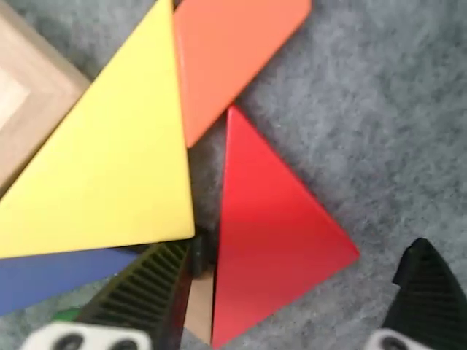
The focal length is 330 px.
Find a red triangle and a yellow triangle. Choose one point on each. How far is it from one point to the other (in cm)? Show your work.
Red triangle: pixel (270, 219), depth: about 10.9 cm
Yellow triangle: pixel (117, 168), depth: about 9.8 cm
Gap across the image: about 5.0 cm
Depth gap = 10.9 - 9.8 = 1.1 cm
Total distance = sqrt(gap across the image^2 + depth gap^2) = sqrt(5.0^2 + 1.1^2) = 5.1 cm
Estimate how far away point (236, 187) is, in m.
0.104
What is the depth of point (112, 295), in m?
0.086
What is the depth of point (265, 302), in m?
0.125
